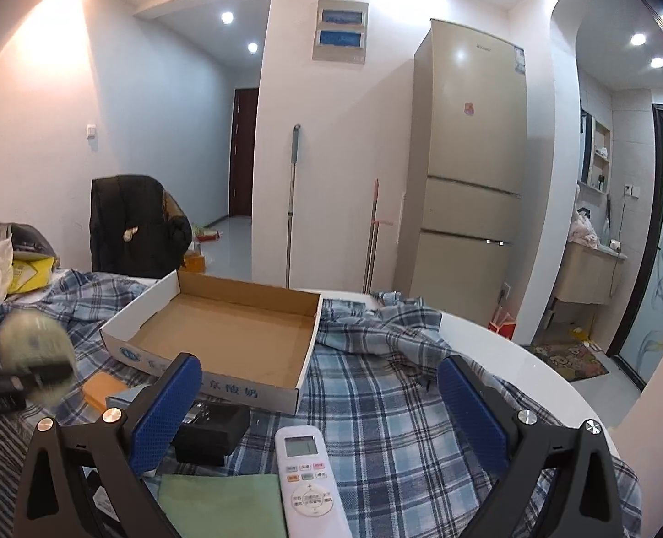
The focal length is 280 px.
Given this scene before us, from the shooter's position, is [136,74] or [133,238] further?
[136,74]

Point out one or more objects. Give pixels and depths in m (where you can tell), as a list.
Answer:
- blue plaid cloth (388,408): 0.258 m
- counter (502,344): 0.379 m
- grey box (124,401)
- open cardboard box (301,366)
- white remote (312,491): 0.152 m
- black case (211,433): 0.154 m

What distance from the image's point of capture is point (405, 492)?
166 mm

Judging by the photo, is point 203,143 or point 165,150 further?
point 203,143

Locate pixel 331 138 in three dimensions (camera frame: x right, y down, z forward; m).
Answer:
(0.005, -0.774, 1.549)

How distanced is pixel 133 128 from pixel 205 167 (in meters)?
1.600

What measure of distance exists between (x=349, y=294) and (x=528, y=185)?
4.926 ft

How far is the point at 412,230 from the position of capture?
1.396 meters

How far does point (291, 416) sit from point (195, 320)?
0.662 feet

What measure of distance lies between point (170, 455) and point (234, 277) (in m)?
2.193

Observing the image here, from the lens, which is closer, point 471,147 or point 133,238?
point 471,147

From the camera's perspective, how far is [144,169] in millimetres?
2071

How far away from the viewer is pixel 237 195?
13.975ft

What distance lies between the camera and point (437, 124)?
105.6 cm

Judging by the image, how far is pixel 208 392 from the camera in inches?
9.33

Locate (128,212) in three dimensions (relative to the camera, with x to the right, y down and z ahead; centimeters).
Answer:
(-110.2, -31.4, 122.3)

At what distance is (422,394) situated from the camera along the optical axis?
27.4 cm

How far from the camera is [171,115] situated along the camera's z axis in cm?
227.7
